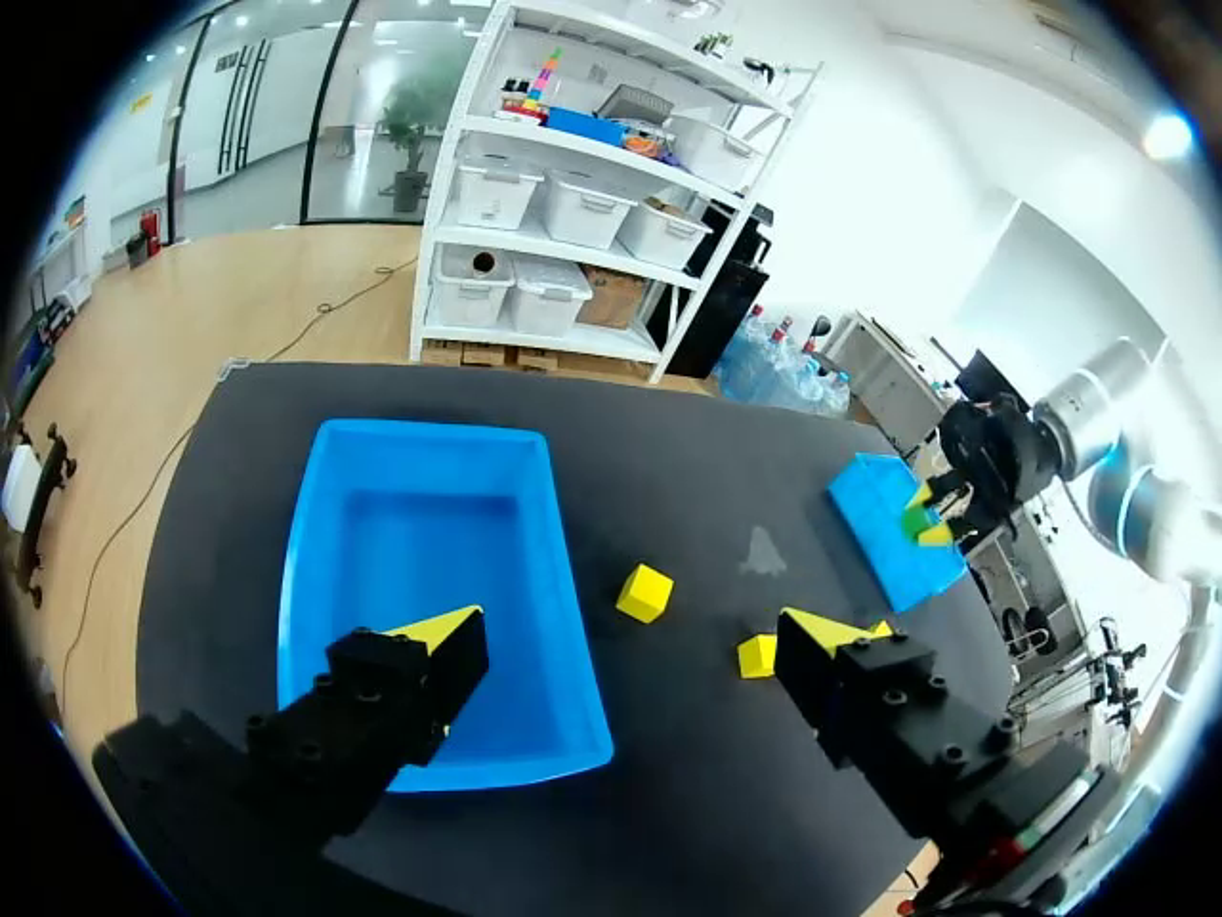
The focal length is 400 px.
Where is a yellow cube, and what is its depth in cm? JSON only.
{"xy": [646, 591], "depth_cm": 29.0}
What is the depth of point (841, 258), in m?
2.174
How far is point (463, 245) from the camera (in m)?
1.175
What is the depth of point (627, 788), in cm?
20.7
